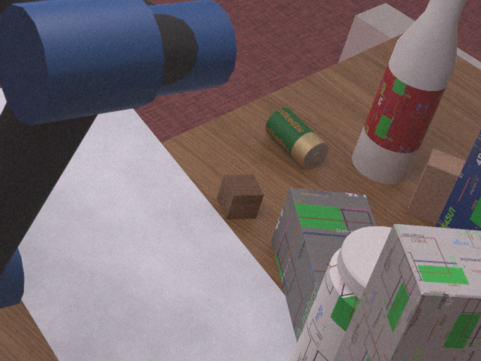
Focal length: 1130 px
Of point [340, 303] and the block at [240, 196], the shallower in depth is point [340, 303].
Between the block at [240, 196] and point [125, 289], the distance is 0.148 m.
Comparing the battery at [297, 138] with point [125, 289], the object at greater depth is the battery at [297, 138].
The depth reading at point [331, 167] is 1.127 m.
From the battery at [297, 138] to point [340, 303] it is 0.347 m.
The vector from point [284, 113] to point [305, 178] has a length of 0.070 m.
